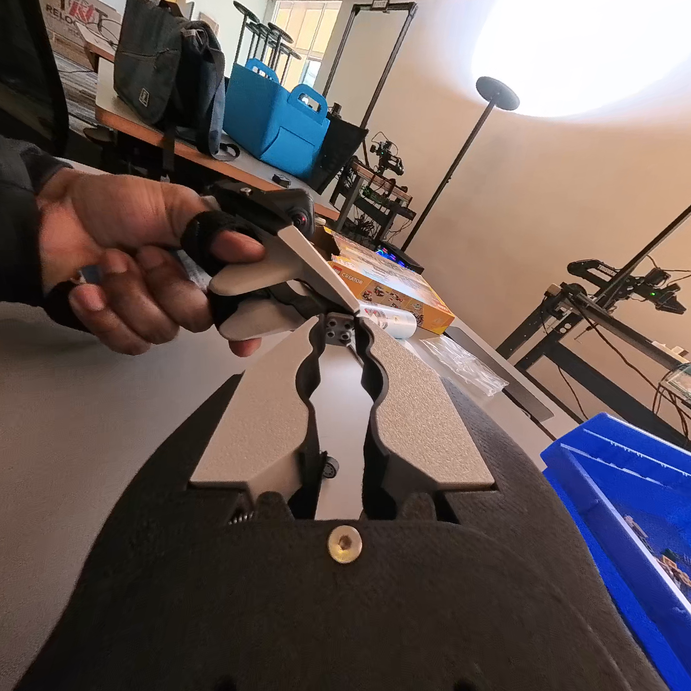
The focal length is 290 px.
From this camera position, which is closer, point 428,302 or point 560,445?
point 560,445

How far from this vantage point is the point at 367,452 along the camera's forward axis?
0.732 ft

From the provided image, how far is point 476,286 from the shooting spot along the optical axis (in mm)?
2778

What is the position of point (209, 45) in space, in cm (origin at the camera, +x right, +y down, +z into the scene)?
(-32.0, -70.7, 68.4)

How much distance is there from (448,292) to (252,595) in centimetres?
319.7

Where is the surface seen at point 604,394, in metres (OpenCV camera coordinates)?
(1.572, 0.298, 1.758)

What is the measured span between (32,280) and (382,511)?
0.25 m

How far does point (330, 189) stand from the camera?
3.98m

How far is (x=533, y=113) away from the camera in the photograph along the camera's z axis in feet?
8.04

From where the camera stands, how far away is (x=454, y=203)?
2.97 metres

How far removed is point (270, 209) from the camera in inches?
6.71

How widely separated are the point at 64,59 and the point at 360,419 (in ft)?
24.77

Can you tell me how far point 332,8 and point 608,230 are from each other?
5.45 metres

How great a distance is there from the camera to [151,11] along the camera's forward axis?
2.530ft

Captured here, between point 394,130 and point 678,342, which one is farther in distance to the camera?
point 394,130

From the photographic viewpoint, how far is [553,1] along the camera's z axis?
2343mm

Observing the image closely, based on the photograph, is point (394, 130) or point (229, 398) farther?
point (394, 130)

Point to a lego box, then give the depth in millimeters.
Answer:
(392, 295), 496 millimeters
